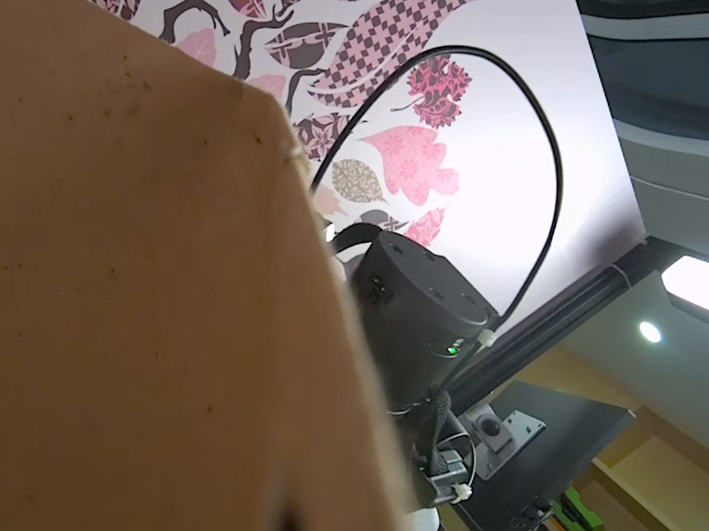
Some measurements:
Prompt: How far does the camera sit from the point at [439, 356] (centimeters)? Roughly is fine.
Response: 24 centimeters

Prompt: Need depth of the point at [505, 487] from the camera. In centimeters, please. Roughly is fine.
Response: 74 centimeters

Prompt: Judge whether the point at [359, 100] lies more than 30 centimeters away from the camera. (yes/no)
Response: yes

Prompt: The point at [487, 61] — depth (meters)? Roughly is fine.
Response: 0.70 meters

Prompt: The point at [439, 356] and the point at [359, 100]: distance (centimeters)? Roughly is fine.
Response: 47 centimeters

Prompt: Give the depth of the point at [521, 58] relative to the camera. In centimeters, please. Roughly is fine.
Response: 71 centimeters

